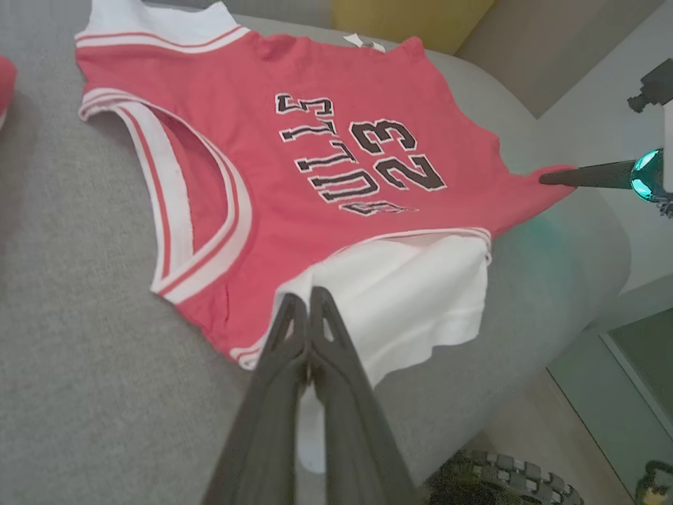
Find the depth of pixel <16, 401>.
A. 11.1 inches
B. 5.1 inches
B.
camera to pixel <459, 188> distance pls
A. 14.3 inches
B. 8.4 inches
A.
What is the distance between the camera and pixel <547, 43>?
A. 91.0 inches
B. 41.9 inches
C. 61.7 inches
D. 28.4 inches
D.
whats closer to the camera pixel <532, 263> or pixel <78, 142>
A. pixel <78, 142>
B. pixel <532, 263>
A.
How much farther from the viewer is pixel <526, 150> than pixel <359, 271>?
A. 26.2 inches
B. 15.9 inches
B.
